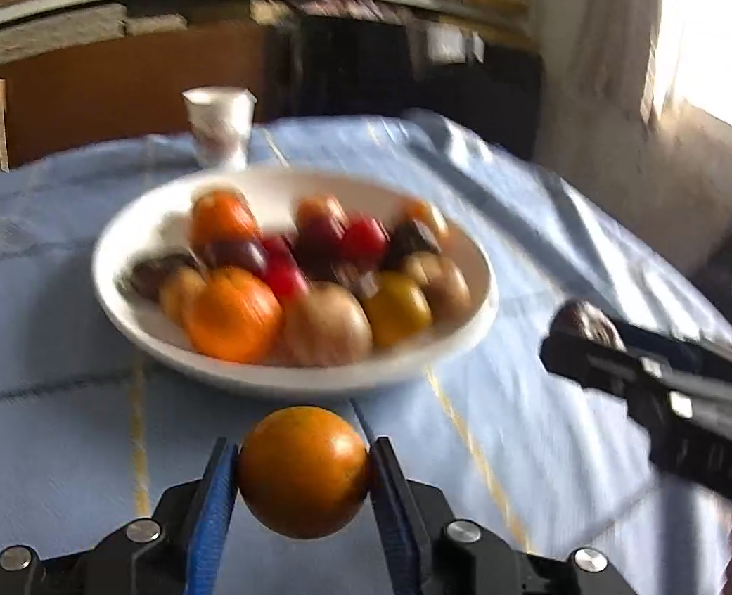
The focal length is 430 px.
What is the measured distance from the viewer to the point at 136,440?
0.569 feet

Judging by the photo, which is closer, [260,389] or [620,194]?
[260,389]

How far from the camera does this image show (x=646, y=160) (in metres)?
1.25

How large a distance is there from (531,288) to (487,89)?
1.34m

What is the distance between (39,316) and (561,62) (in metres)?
1.79

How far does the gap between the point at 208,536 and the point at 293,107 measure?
129.2 centimetres

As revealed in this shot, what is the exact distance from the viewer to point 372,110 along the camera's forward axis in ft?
4.18

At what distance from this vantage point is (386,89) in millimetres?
1258

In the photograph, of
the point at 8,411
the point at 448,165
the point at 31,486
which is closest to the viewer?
the point at 31,486

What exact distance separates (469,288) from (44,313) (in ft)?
0.92

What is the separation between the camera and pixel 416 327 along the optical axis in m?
0.22

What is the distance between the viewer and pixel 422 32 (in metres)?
1.20

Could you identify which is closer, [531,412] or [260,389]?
[260,389]

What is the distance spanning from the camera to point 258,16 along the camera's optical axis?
111.0 cm

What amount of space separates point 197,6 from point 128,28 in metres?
0.23

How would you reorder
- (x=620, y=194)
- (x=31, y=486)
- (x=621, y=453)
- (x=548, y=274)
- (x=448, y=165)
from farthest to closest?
(x=620, y=194) > (x=448, y=165) > (x=548, y=274) > (x=621, y=453) > (x=31, y=486)

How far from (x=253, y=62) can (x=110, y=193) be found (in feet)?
3.09

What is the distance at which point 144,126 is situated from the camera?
3.495ft

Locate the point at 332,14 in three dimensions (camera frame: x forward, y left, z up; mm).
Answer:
(1067, 62, 829)

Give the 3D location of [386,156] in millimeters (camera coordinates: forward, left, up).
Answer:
(553, -31, 186)

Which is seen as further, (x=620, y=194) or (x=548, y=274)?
(x=620, y=194)

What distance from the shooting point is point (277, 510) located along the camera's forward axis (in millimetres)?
101

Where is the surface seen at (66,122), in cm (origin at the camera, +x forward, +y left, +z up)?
(94.1, 81.7, 53.0)
